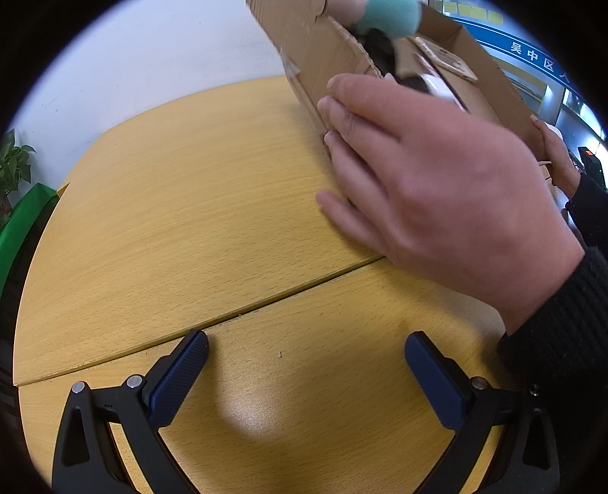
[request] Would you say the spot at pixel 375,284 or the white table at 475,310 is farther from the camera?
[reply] no white table in this image
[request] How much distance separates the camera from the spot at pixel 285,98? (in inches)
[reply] 14.9
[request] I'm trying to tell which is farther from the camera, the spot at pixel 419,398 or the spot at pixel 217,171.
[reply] spot at pixel 217,171
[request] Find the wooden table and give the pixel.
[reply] 189,189
